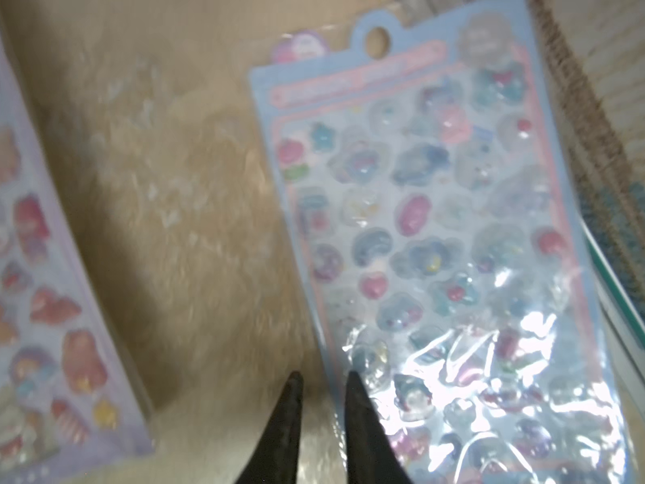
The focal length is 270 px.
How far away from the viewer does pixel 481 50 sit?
0.092m

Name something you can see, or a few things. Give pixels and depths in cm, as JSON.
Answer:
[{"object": "pale blue sheet", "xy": [425, 209], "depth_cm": 9.3}]

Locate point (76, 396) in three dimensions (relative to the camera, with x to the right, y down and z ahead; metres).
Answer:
(-0.076, 0.045, 0.085)

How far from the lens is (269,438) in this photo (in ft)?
0.222

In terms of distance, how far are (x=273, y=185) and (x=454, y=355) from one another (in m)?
0.084

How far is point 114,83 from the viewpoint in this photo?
0.278 feet

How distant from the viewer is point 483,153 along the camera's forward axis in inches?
3.68

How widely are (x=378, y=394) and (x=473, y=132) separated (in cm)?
9.0

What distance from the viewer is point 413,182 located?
9.3cm

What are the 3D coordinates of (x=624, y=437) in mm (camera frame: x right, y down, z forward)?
(116, 70, 103)

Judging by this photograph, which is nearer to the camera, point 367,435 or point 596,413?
point 367,435

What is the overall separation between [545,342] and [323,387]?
0.081 m

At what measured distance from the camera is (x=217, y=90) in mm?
89

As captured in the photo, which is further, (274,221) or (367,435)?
(274,221)

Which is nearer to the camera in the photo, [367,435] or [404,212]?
[367,435]

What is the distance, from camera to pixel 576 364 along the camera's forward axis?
0.099m

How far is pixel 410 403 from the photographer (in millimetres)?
95

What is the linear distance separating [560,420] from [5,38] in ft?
0.706
